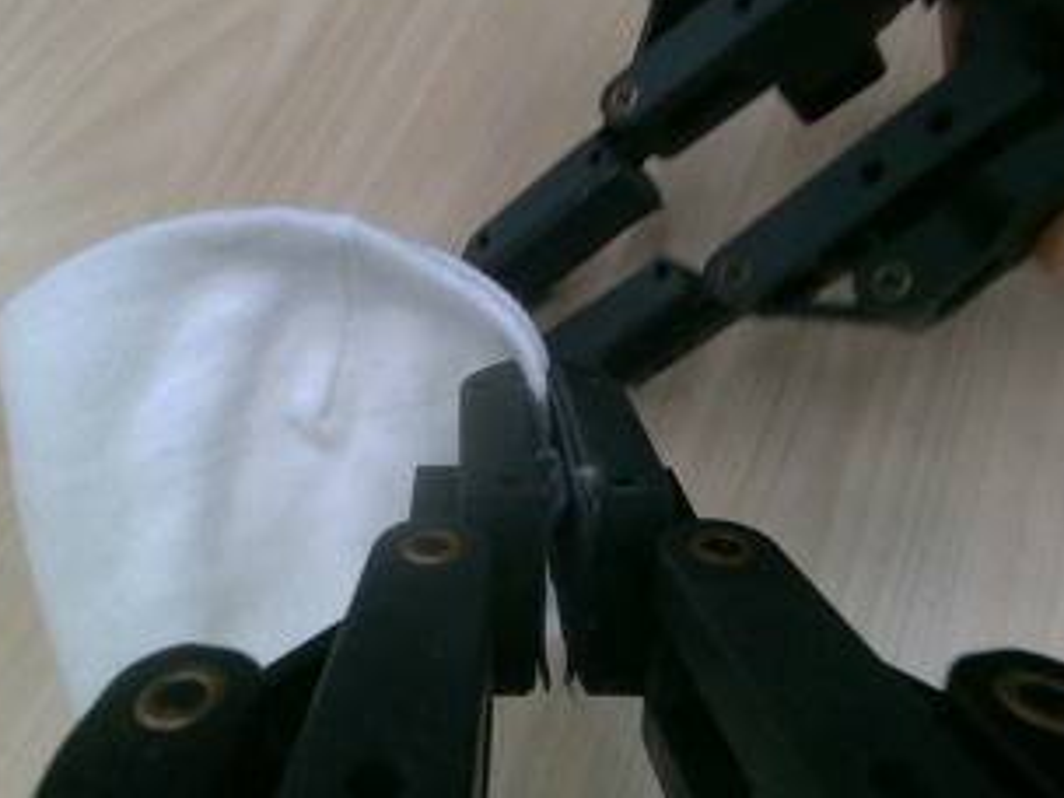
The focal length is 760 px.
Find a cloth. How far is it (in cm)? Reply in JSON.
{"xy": [236, 355], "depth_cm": 12.9}
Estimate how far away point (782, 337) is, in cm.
17.1
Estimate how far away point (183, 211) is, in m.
0.175
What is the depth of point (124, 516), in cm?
11.3
